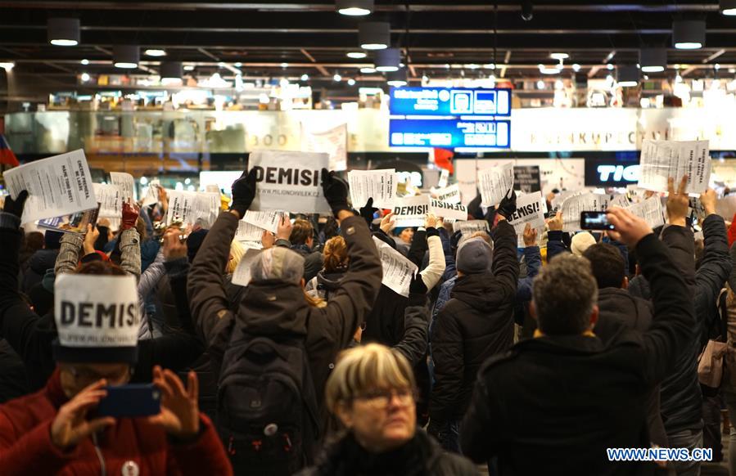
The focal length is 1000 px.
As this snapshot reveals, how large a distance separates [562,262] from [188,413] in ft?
4.12

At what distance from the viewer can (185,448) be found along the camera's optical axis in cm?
253

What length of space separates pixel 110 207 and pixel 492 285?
3629 mm

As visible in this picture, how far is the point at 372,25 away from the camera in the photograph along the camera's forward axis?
14.9 meters

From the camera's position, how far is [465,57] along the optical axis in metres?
23.3

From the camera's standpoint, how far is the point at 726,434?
8547mm

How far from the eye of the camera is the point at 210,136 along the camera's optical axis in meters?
20.9

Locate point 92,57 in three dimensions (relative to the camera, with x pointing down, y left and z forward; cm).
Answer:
(-410, 627, 2277)

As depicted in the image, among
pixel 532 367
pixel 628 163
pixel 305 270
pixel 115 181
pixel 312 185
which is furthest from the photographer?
pixel 628 163

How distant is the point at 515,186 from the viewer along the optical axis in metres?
15.0

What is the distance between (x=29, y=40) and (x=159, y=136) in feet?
10.3

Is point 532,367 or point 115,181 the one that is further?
point 115,181

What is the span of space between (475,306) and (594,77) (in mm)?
18891

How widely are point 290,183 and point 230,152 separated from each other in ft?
54.8

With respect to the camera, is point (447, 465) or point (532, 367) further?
point (532, 367)

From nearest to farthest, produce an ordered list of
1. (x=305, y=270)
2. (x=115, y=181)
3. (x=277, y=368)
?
(x=277, y=368)
(x=305, y=270)
(x=115, y=181)

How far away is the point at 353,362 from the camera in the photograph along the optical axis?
2.50 m

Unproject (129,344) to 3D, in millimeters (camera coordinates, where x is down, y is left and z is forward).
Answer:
(287, 639, 2688)

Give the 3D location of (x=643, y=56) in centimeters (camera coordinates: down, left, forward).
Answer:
(-329, -499, 1817)

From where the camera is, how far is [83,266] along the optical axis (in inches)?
128

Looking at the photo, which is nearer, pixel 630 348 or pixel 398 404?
pixel 398 404

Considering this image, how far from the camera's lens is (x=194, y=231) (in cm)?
512

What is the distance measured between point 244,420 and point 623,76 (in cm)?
1805
